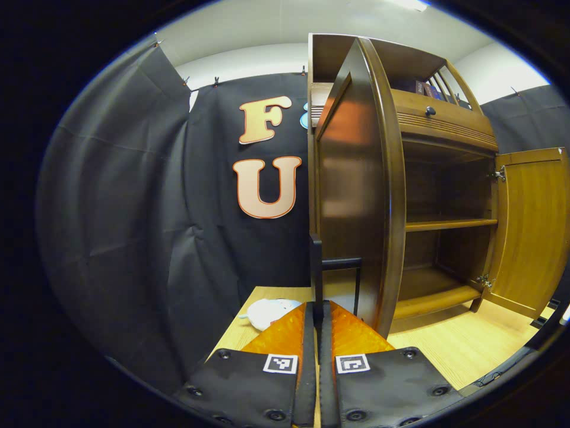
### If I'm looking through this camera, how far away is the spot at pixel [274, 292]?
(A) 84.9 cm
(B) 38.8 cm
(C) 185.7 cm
(A) 84.9 cm

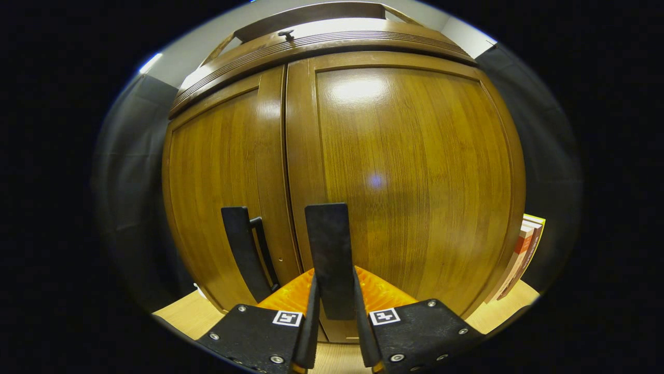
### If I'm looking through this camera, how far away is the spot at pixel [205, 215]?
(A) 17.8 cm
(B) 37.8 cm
(A) 17.8 cm

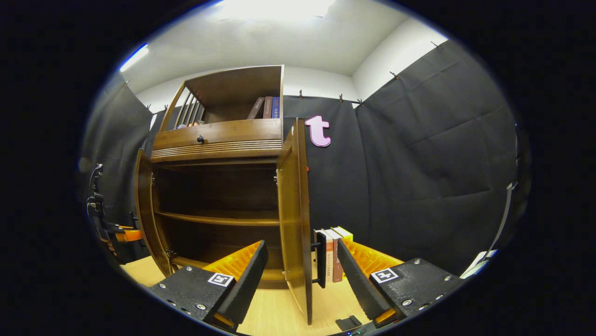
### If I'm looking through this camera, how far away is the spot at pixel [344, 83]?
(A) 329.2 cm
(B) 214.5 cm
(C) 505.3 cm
(B) 214.5 cm

